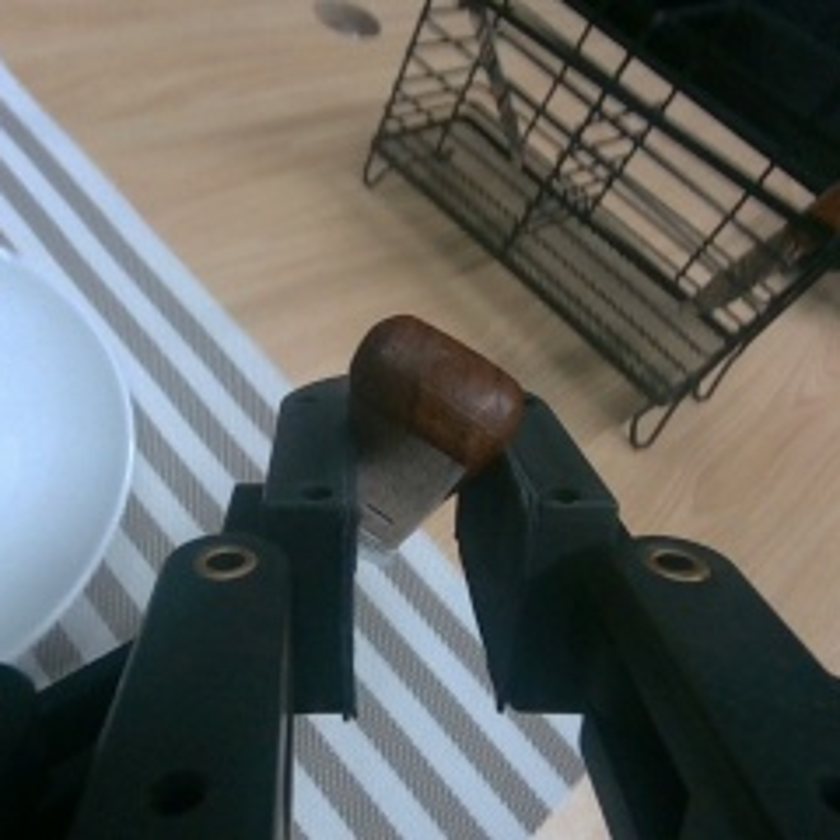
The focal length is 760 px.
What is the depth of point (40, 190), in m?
0.345
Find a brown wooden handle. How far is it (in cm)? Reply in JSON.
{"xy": [425, 379], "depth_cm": 8.7}
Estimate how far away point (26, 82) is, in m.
0.388
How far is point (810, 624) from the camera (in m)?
0.326
